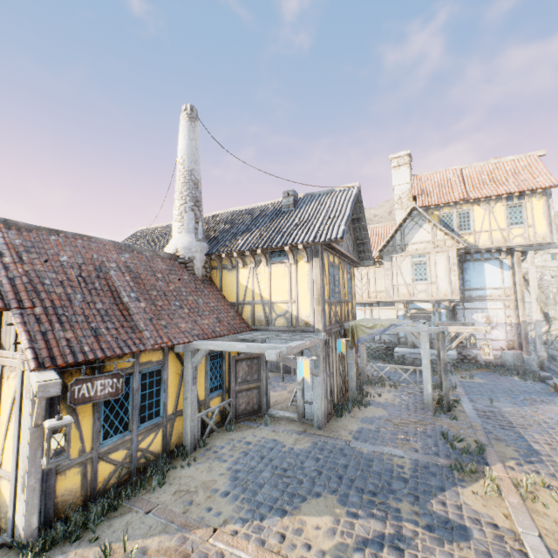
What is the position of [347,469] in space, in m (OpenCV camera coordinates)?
(1.61, 4.48, 6.56)

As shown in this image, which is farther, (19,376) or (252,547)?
(19,376)

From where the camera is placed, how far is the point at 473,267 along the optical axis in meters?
17.0

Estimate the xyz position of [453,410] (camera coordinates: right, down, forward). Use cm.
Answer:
(617, 463, 985)

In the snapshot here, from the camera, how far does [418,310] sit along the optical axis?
17.4 meters

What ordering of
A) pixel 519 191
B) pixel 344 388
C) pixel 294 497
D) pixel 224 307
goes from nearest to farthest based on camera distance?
pixel 294 497 < pixel 224 307 < pixel 344 388 < pixel 519 191

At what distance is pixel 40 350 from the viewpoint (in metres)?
4.68

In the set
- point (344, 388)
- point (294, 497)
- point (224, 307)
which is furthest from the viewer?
point (344, 388)

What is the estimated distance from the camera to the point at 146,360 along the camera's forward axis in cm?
672

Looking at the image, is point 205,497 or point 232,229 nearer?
point 205,497

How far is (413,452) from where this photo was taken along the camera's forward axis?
7207 millimetres

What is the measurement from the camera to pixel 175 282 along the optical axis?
9.37 meters

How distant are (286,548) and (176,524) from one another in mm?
2023

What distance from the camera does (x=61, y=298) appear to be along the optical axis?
572cm

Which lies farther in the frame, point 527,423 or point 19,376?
point 527,423

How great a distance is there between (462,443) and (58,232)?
1198 centimetres

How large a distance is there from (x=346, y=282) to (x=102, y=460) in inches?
408

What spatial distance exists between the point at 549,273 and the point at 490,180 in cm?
3909

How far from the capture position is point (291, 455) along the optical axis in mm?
7207

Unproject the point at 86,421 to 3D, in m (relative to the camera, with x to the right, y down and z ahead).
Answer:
(-3.75, 2.78, 5.44)

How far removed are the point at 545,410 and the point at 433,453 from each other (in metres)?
6.07

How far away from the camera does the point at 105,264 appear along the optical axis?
7320mm

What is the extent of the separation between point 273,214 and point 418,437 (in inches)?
377
